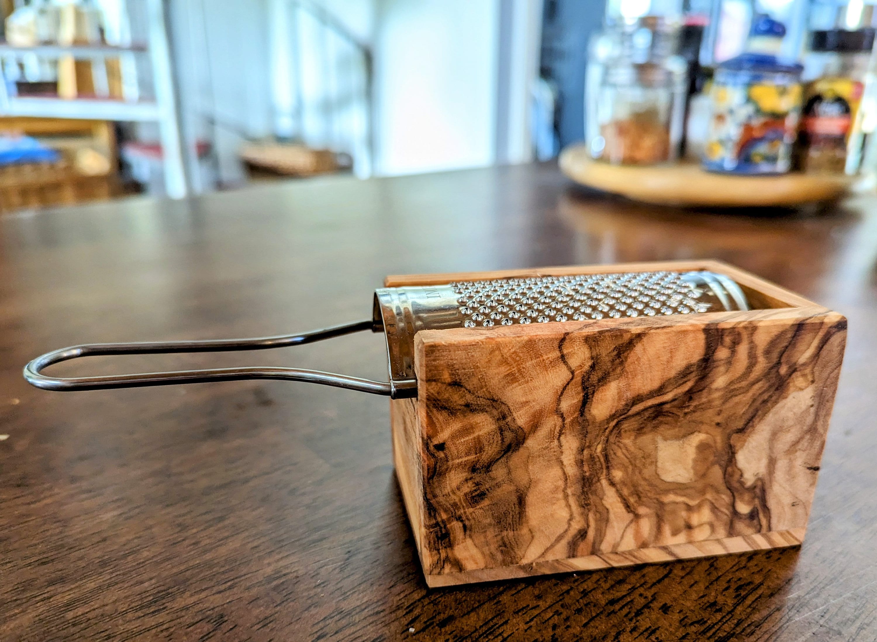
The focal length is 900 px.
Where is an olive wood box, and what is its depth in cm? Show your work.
Position in the image: (616, 432)
Edge pixels: (399, 471), (834, 394)
Size in pixels = sqrt((834 - 399)^2 + (471 - 394)^2) = 442 px
Physical size: about 11.4 cm
Distance = focal length * physical size / size in pixels = 900 * 11.4 / 442 = 23.2 cm
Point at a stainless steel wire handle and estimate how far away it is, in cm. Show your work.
Position in the image: (203, 374)
Edge pixels: (24, 367), (414, 382)
Size in pixels = sqrt((414 - 24)^2 + (382 - 367)^2) = 390 px
Physical size: about 10.0 cm
Distance = focal length * physical size / size in pixels = 900 * 10.0 / 390 = 23.1 cm
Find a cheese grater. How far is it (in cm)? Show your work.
Position in the image: (430, 312)
Edge pixels: (30, 381), (730, 281)
Size in pixels = sqrt((730 - 30)^2 + (381 - 281)^2) = 707 px
Physical size: about 19.3 cm
Distance = focal length * physical size / size in pixels = 900 * 19.3 / 707 = 24.6 cm
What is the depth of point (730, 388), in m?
0.233
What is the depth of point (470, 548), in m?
0.233
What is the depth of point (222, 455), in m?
0.277
